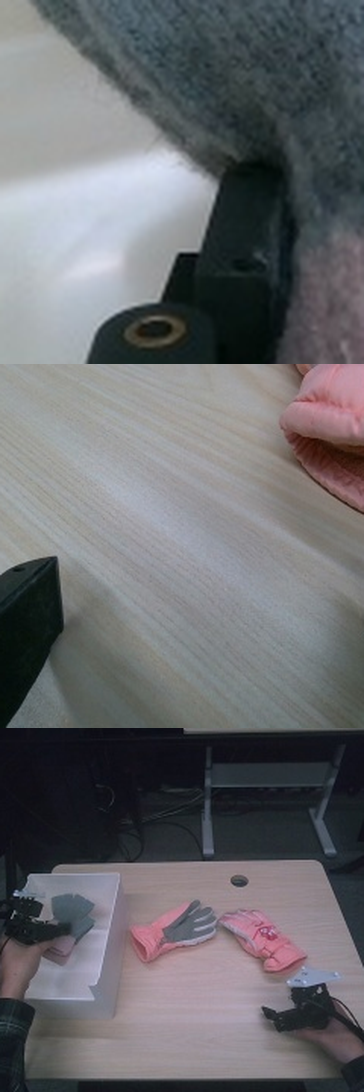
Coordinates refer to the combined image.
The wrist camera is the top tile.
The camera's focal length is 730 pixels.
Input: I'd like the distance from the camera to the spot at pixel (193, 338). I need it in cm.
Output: 7.1 cm.
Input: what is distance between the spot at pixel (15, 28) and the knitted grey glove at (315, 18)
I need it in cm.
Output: 15.3 cm.
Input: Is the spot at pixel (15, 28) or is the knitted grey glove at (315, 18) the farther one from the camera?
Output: The spot at pixel (15, 28).
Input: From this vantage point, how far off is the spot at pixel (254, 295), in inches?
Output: 3.0 in.
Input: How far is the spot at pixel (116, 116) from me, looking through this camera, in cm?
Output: 21.9 cm.
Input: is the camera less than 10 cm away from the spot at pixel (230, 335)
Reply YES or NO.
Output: YES.
